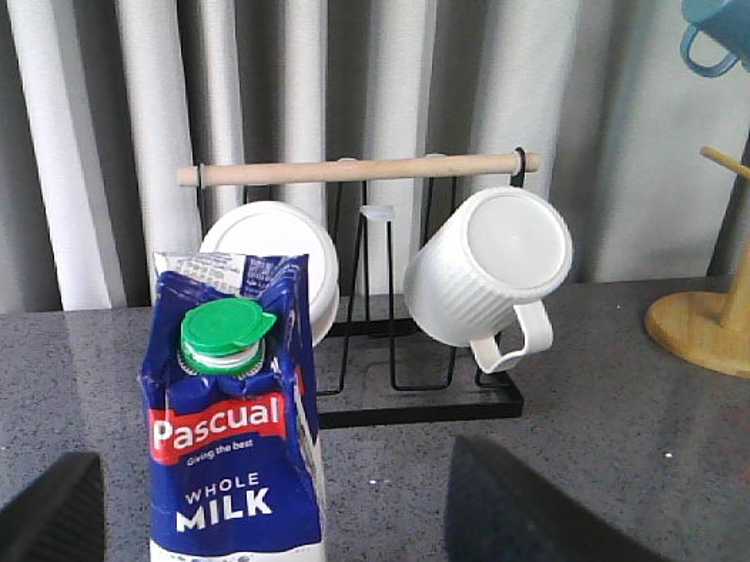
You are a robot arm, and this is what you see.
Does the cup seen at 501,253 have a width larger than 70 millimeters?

yes

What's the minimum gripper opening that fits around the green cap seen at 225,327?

30 millimeters

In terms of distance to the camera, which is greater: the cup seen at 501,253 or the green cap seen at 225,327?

the cup

